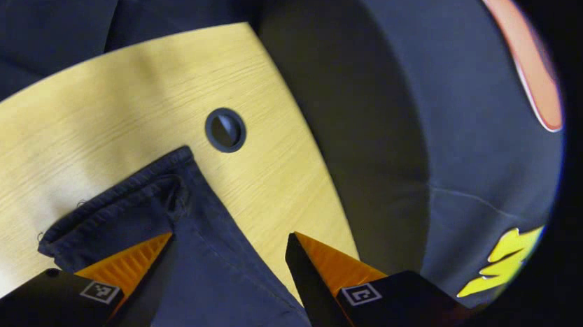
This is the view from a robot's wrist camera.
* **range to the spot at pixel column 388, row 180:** 0.310 m
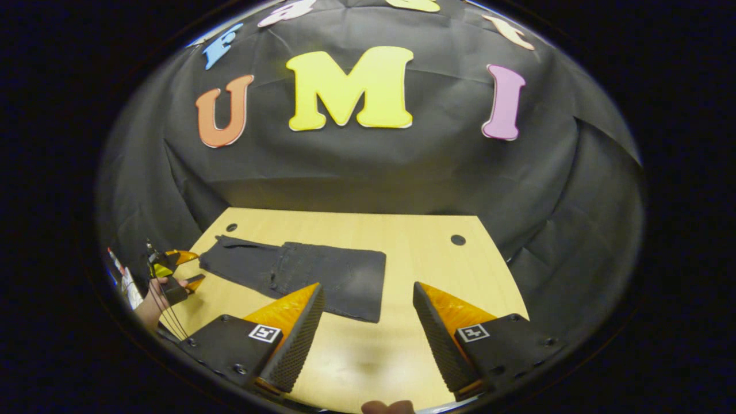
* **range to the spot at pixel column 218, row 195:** 0.619 m
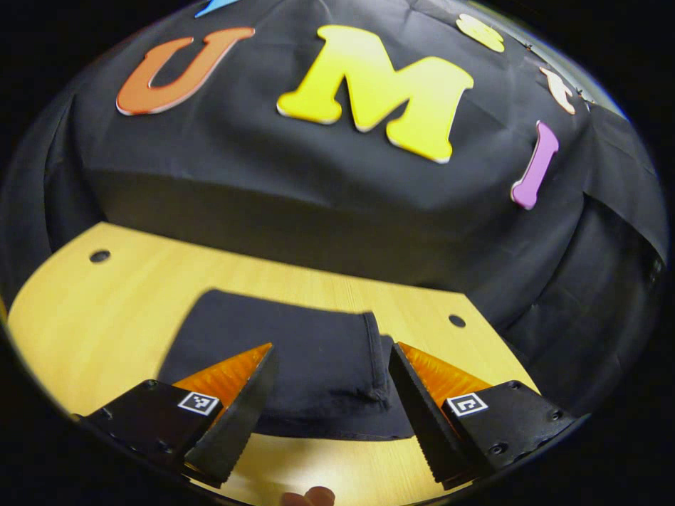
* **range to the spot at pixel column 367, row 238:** 0.459 m
